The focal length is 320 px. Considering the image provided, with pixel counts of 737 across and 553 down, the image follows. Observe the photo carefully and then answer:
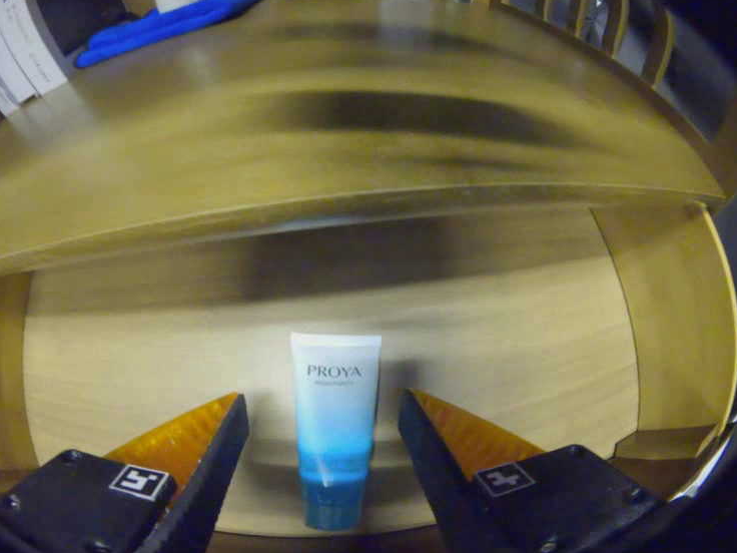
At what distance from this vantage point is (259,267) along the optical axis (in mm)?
157

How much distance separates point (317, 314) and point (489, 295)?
3.43 inches

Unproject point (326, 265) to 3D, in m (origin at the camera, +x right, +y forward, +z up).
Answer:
(-0.020, 0.159, 0.006)

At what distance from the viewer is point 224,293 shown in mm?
151

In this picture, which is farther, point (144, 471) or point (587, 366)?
point (587, 366)

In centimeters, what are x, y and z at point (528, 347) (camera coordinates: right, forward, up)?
(8.4, 14.9, -4.1)

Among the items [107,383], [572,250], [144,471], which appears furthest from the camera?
[572,250]

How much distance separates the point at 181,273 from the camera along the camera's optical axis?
0.502ft

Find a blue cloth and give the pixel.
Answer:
(171, 21)

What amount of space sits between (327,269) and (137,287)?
110 mm

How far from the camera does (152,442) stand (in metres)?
0.08

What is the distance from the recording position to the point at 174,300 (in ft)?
0.48

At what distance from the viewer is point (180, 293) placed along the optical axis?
149 millimetres

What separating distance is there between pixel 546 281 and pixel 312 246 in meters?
0.13

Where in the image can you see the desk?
(318, 168)

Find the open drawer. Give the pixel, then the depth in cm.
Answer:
(128, 358), 13.3 cm

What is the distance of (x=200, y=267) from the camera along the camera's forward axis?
155mm

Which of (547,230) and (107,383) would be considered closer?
(107,383)

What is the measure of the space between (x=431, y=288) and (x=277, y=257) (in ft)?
0.26

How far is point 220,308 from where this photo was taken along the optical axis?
14.8cm

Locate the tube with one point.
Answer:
(334,428)
